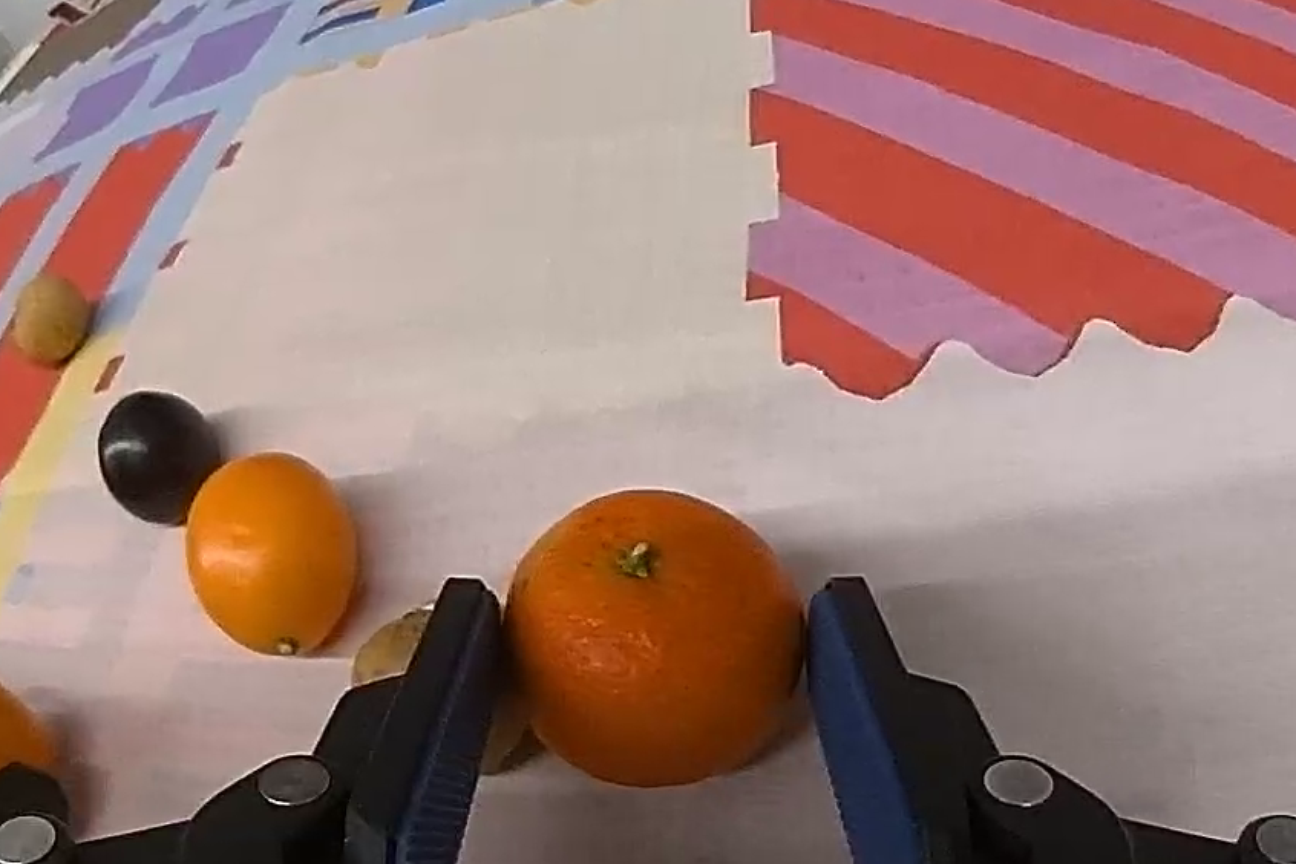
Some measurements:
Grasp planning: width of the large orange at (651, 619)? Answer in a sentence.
The true width of the large orange at (651, 619) is 36 mm.
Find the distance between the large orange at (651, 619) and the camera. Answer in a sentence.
The large orange at (651, 619) lies at roughly 108 mm from the camera.
